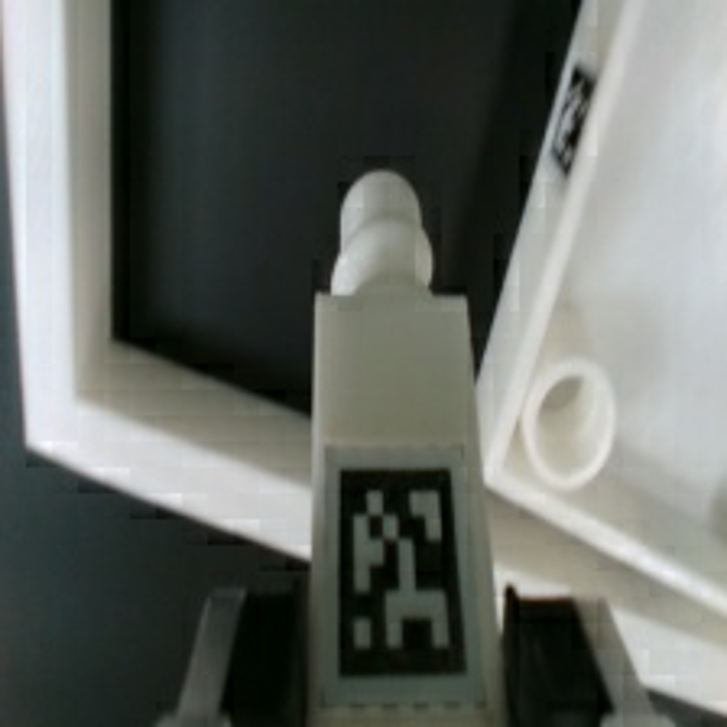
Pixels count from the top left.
[request] Work out how far the point at (468,303) is from the camera's viewpoint.
[reply] I'd say 0.215 meters.
[request] the depth at the point at (365,56)?
[reply] It's roughly 0.191 meters from the lens.
[request] Need depth of the point at (485,228) from the camera.
[reply] 0.205 meters from the camera.
[request] Looking at this photo, what's the depth of the point at (228,79)?
[reply] Approximately 0.195 meters.
[request] which is nearer, the point at (167,520) or the point at (683,124)
[reply] The closer one is the point at (683,124).
[request] What's the z-distance of the point at (274,426) from the camera?
[reply] It's about 0.223 meters away.
[request] How much is the distance from the point at (485,228) to the point at (167,520)?
[reply] About 0.169 meters.
